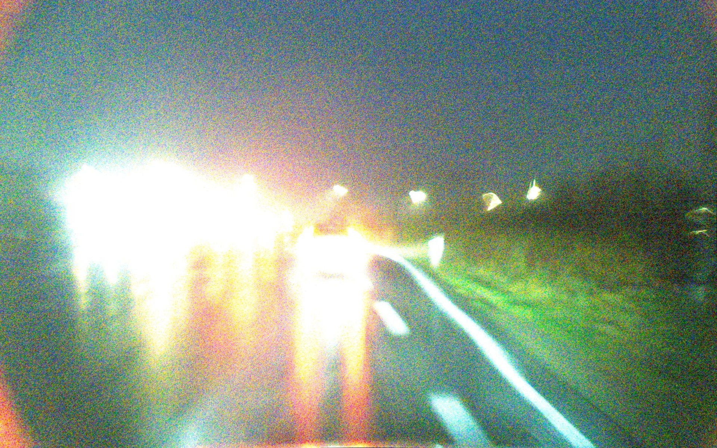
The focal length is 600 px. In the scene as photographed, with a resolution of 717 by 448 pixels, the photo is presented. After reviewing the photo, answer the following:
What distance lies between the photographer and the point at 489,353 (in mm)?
6981

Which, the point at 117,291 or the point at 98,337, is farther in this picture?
the point at 117,291

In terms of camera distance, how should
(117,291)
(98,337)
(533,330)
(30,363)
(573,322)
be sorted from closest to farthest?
(30,363), (98,337), (533,330), (573,322), (117,291)

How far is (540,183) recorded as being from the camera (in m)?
25.4

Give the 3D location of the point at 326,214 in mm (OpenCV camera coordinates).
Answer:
(-985, -134, 15664)

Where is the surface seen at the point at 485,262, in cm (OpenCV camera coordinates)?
(460, 153, 2294)

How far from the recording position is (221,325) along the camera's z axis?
8.71m

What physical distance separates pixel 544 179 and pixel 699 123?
435 inches

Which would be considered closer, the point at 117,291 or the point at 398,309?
the point at 398,309

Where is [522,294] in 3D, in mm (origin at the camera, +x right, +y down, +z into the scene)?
(3650, 1622, 13942)

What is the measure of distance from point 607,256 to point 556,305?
3.97 m

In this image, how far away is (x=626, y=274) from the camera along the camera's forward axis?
1457 cm

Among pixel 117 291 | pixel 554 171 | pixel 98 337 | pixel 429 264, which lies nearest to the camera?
pixel 98 337

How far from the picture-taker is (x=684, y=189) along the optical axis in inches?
566

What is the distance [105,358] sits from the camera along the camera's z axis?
680 cm

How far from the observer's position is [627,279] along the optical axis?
1435cm

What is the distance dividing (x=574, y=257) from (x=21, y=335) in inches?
620

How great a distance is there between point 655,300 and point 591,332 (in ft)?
13.3

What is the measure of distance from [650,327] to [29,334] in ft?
29.6

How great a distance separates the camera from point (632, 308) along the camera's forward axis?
37.1 feet

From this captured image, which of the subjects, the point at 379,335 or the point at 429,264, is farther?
the point at 429,264

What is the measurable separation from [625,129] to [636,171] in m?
1.11

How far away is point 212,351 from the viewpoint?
7.00 metres
